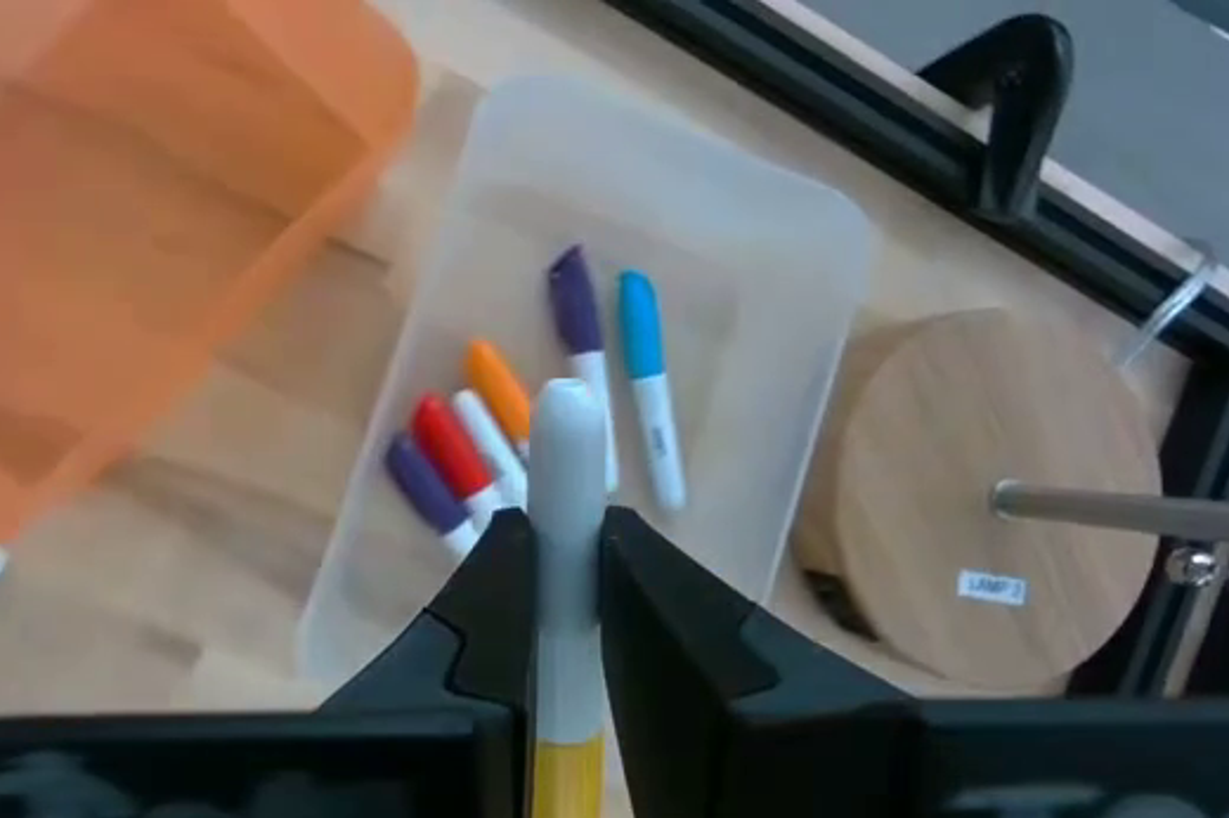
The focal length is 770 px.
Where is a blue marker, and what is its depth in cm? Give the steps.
Location: (639, 299)
Endpoints: (632, 269), (668, 508)
Size in the image = √((668 - 632)² + (508 - 269)²) = 242 px
Real size ≈ 8.8 cm
Distance = focal length · real size / size in the image = 770 · 8.8 / 242 = 28.0 cm
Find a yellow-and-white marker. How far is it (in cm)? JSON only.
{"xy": [566, 488], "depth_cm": 10.8}
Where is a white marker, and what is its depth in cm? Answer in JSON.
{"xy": [502, 462], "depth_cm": 26.7}
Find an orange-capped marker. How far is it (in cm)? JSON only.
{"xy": [492, 379], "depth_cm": 26.9}
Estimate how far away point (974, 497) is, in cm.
27.7
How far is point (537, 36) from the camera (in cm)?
28.4
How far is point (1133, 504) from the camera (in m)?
0.231
